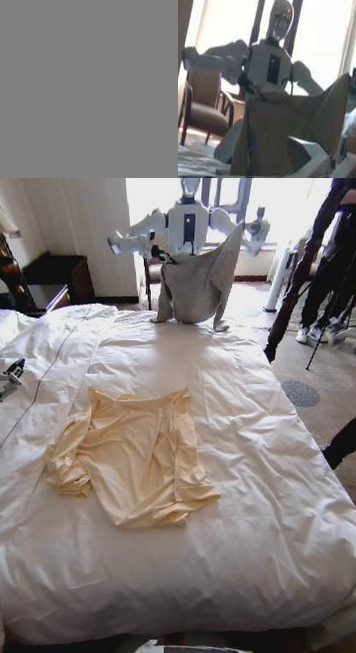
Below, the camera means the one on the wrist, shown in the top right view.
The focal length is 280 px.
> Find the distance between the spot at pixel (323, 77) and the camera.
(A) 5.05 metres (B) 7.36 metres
(A)
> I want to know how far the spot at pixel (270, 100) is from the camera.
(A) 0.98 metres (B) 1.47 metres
(B)
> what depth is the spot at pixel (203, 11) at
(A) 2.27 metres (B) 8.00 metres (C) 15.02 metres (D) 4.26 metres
(D)
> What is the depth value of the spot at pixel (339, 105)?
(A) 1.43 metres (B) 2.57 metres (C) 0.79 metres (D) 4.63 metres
(A)
